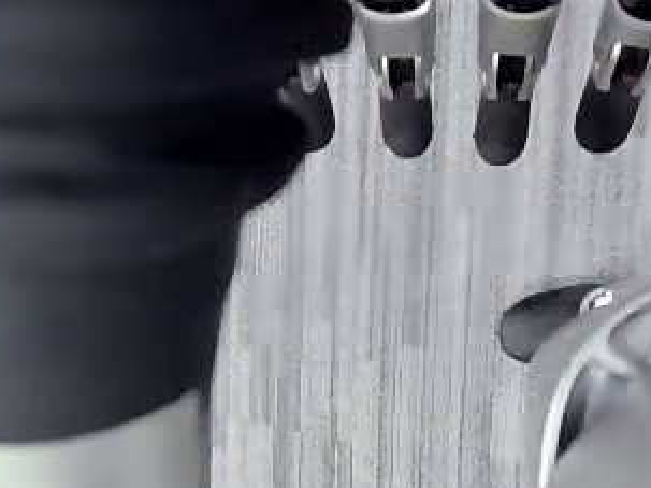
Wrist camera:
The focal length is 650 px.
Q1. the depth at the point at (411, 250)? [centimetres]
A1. 62.2 cm

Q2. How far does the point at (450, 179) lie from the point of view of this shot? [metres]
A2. 0.599 m

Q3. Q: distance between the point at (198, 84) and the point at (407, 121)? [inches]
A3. 5.1 in

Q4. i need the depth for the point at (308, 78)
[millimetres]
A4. 125 mm

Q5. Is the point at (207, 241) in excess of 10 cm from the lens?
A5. no

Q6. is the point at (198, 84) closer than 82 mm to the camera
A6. yes

